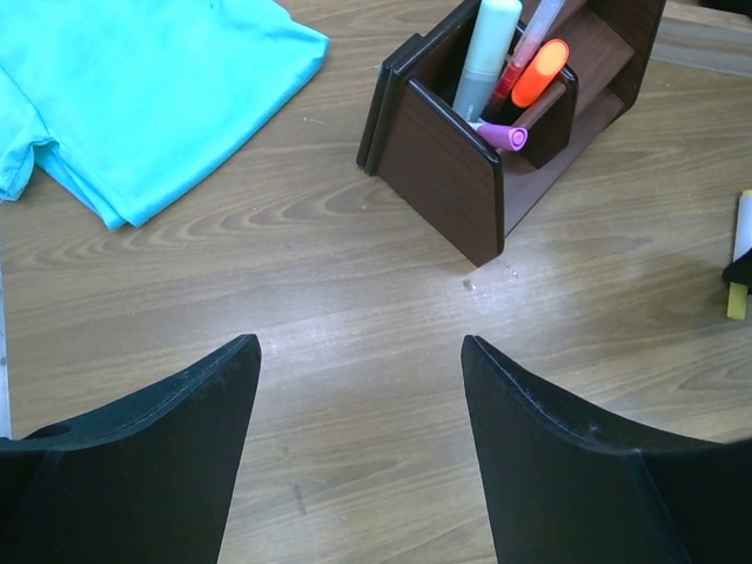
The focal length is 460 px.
* **the purple-capped marker at (505, 138) sideways correction:** Right 75 millimetres.
* **the purple-capped marker at (505, 138) forward distance from tips along the gripper's pointing direction:** 140 millimetres.
* **tool tip to the organizer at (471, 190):** 183 millimetres.
* **the orange marker at (549, 61) side relative to gripper (left/right):** Right.
